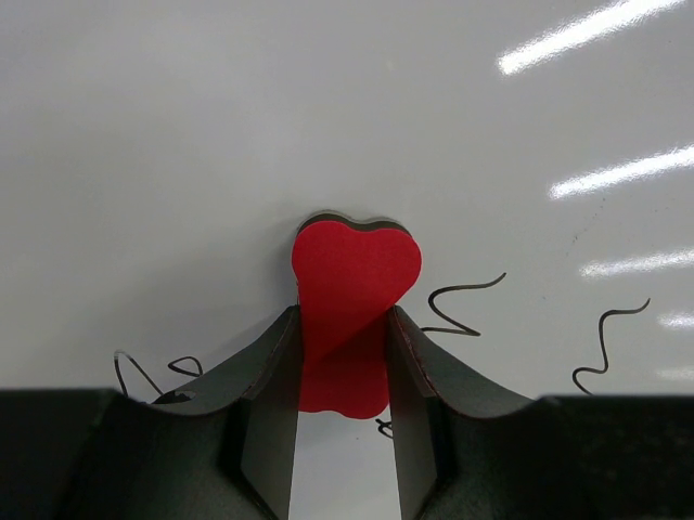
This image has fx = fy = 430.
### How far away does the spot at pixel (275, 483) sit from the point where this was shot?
around 90 millimeters

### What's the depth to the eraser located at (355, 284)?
around 125 millimeters

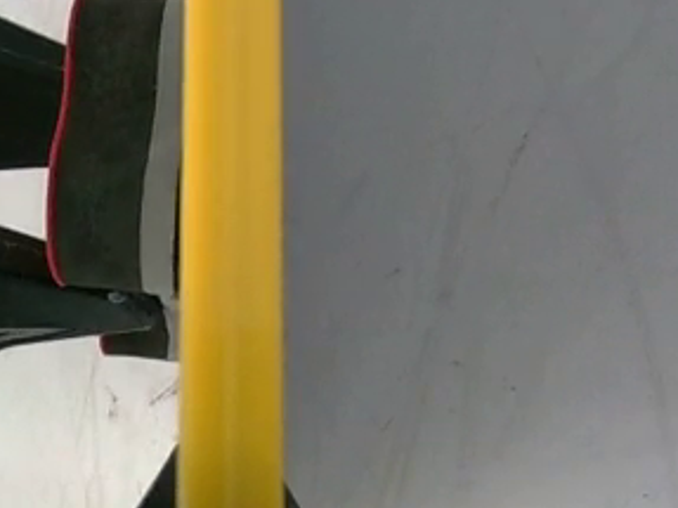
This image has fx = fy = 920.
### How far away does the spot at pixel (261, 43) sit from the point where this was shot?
around 67 millimeters

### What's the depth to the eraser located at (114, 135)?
around 120 millimeters

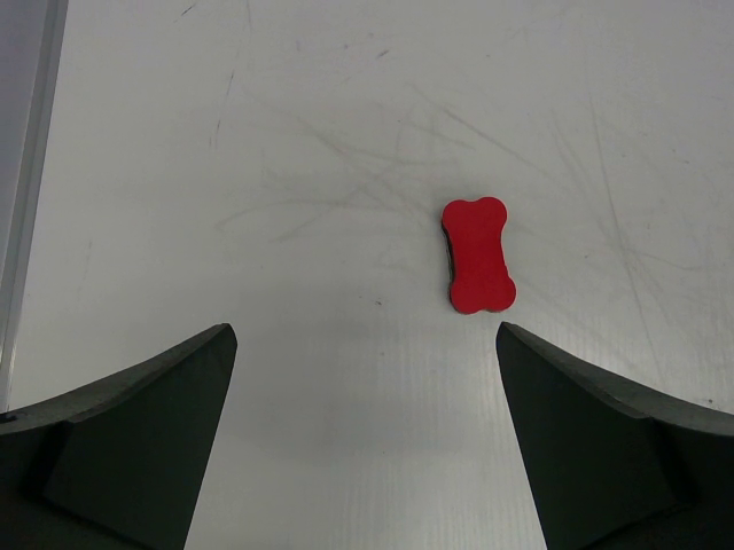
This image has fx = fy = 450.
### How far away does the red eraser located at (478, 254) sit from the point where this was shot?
around 282 millimeters

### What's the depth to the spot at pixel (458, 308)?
around 280 millimeters

